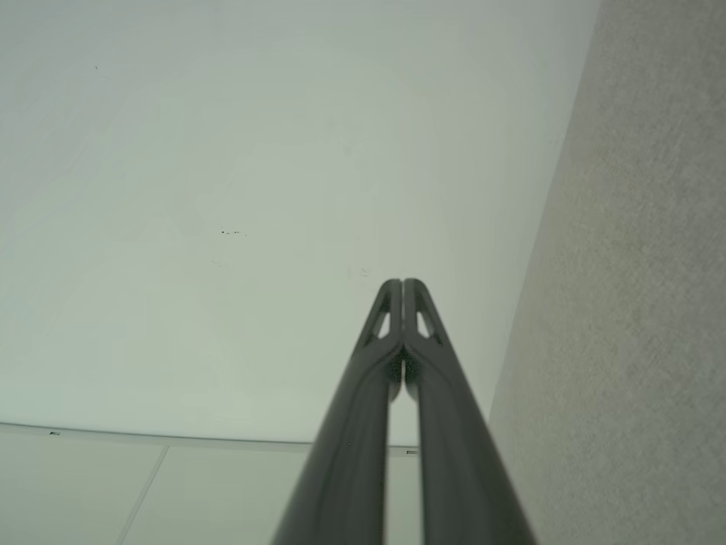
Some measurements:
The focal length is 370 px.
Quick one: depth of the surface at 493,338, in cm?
Around 82 cm

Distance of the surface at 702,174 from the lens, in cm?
Around 15 cm

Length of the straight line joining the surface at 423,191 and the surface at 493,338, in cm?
Around 40 cm

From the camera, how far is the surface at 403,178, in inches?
Around 24 in

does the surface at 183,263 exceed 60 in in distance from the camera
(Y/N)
N

